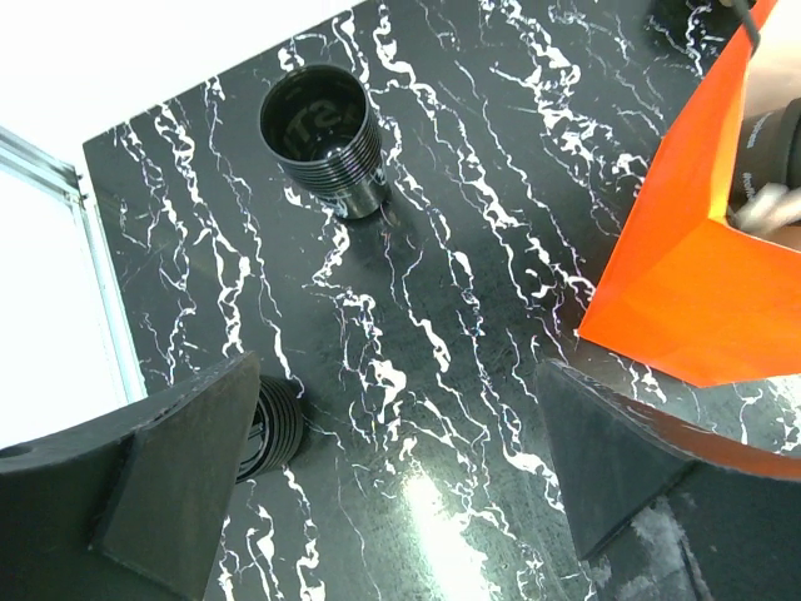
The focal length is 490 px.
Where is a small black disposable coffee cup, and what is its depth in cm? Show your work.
Pixel: (321, 132)
Opposite edges: (296, 69), (354, 218)
Size in pixels = sqrt((354 - 296)^2 + (218 - 69)^2) = 160 px
True size: about 14.5 cm
Depth = focal length * true size / size in pixels = 490 * 14.5 / 160 = 44.4 cm
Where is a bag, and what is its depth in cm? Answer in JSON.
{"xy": [696, 299], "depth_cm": 25.0}
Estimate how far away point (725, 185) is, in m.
0.184
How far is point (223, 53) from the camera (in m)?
0.549
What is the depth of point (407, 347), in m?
0.460
